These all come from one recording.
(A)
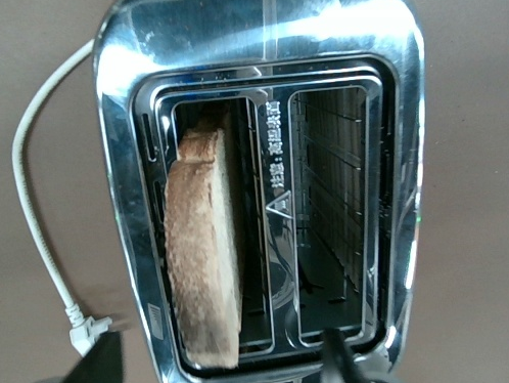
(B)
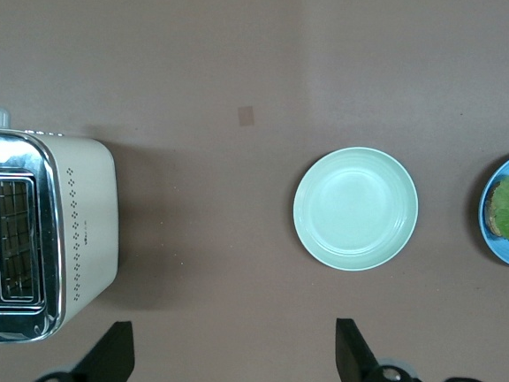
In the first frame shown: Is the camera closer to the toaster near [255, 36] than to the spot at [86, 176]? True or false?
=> true
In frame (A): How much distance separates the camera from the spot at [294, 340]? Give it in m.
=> 0.220 m
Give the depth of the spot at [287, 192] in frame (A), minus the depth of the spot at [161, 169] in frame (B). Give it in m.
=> -0.368 m
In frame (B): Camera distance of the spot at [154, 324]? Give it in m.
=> 0.584 m
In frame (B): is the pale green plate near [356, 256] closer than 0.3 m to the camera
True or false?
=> false
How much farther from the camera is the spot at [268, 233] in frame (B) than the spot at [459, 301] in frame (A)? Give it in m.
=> 0.112 m
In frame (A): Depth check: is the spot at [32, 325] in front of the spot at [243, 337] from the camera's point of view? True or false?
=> false
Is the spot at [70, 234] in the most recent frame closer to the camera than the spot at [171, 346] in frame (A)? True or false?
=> false
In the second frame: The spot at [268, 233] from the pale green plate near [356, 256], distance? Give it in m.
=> 0.149 m
